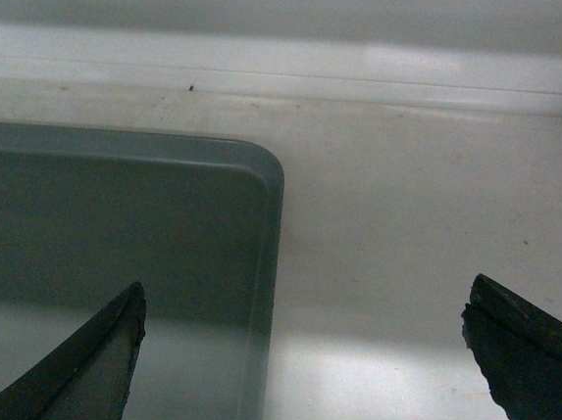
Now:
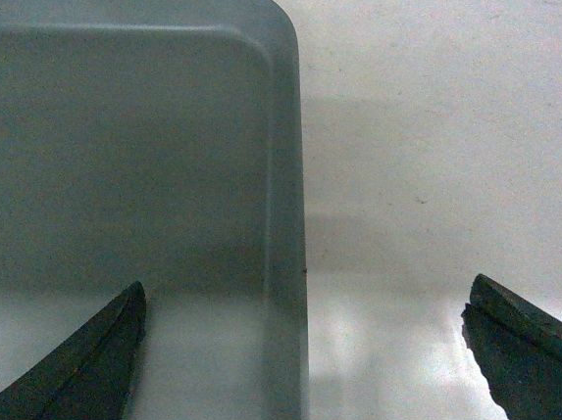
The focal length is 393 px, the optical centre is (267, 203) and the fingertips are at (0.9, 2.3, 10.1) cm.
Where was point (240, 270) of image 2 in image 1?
[231, 312]
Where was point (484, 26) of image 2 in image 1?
[410, 175]
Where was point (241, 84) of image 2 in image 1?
[248, 198]
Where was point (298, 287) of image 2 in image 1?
[267, 313]
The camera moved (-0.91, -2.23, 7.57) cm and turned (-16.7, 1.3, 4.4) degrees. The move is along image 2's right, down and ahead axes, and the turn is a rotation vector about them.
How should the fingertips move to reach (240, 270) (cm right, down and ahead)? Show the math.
Match in image 1: (231, 312)
Lens distortion: small
Corrected for the turn = (231, 312) rotated by (16.7, -1.3, -4.4) degrees = (227, 198)
Disparity in y = 198 - 270 = -72 px
Pixels from centre = 198 - 203 = -5 px
Depth = (focal length · move down - pixels from centre · move ahead) / disparity = (393 · (-2.23) - (-5) · 7.57) / (-72) = (-876.39 - (-37.85)) / (-72) = -838.54 / (-72) = 11.6 cm
Right of the camera = (x - centre x) · depth / focal length = (240 - 267) · 11.6 / 393 = -0.8 cm
Down from the camera = (y - centre y) · depth / focal length = (270 - 203) · 11.6 / 393 = 2.0 cm
Offset = (right, down, depth) - fingertips = (-0.8, 2.0, 11.6) - (0.9, 2.3, 10.1) = (-1.7, -0.3, 1.5) cm
Between the fingers? maybe
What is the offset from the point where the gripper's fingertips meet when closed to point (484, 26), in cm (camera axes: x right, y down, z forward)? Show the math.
Match in image 1: (410, 175)
Lens distortion: small
Corrected for the turn = (410, 175) rotated by (16.7, -1.3, -4.4) degrees = (402, 43)
Disparity in x = 402 - 484 = -82 px
Pixels from centre = 402 - 267 = 135 px
Depth = (focal length · move right - pixels from centre · move ahead) / disparity = (393 · (-0.91) - 135 · 7.57) / (-82) = (-357.63 - 1021.95) / (-82) = -1379.58 / (-82) = 16.8 cm
Right of the camera = (x - centre x) · depth / focal length = (484 - 267) · 16.8 / 393 = 9.3 cm
Down from the camera = (y - centre y) · depth / focal length = (26 - 203) · 16.8 / 393 = -7.6 cm
Offset = (right, down, depth) - fingertips = (9.3, -7.6, 16.8) - (0.9, 2.3, 10.1) = (8.4, -9.9, 6.7) cm
Between the fingers? no
